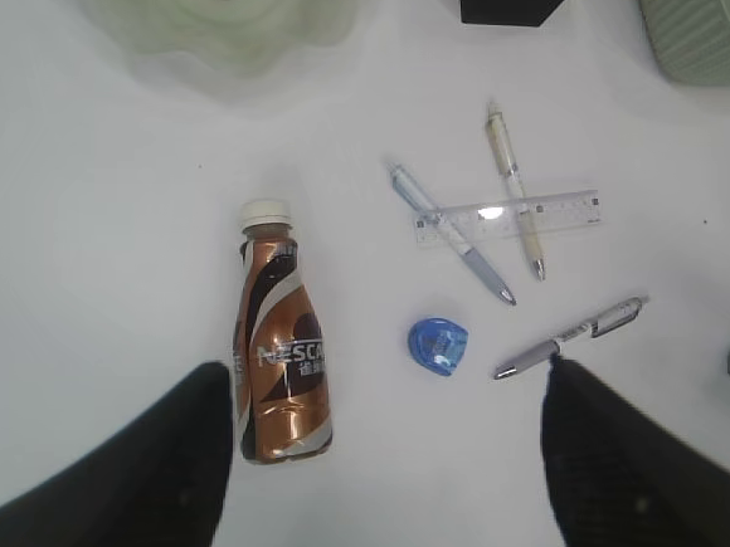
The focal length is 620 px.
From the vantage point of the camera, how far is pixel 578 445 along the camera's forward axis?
4.04 inches

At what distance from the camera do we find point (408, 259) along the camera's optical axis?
462mm

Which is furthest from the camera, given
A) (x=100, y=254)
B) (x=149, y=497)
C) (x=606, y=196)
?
(x=606, y=196)

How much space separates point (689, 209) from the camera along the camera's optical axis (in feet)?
1.717

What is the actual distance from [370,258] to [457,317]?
0.079 meters

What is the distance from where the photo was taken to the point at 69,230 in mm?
414

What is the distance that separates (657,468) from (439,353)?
0.360 m

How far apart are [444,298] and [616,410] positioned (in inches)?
14.48

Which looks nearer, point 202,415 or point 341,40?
point 202,415

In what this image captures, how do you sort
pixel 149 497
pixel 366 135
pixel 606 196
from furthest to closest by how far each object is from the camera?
pixel 606 196 > pixel 366 135 > pixel 149 497

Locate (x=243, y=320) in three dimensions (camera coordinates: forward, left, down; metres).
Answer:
(0.390, 0.076, 0.029)

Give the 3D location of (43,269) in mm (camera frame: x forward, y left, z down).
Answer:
(407, 207, -3)

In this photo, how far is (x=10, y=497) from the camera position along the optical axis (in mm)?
389

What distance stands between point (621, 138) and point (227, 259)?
1.118ft

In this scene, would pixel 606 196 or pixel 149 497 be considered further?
pixel 606 196

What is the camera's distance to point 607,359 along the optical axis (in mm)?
488

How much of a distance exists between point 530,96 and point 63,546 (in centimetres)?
50.0

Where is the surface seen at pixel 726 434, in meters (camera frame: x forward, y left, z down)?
(0.503, -0.291, 0.129)

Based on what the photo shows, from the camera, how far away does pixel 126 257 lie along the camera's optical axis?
1.376 ft

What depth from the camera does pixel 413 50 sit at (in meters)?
0.486

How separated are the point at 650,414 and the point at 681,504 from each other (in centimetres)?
46.4

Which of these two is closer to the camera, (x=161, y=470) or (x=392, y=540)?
(x=161, y=470)

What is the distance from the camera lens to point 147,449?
8.8 cm
